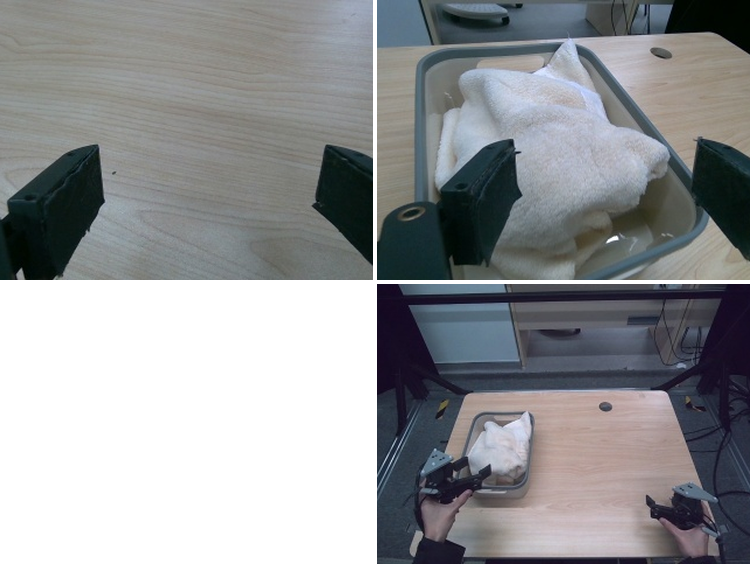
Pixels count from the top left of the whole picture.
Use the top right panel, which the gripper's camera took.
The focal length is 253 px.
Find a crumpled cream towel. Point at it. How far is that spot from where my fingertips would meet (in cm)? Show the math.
Where the fingertips would meet: pixel (601, 154), depth ≈ 11.2 cm
Crumpled cream towel: pixel (565, 158), depth ≈ 16.7 cm
Ahead = object depth - fingertip depth = 16.7 - 11.2 = 5.5 cm
Right of the fingertips ≈ -1.9 cm
Down from the fingertips ≈ 0.6 cm
Straight-line distance = sqrt(ahead^2 + right^2 + down^2) = sqrt(5.5^2 + (-1.9)^2 + 0.6^2) = 5.8 cm
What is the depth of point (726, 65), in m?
0.55
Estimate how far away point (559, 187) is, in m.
0.16
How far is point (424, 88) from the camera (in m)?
0.23
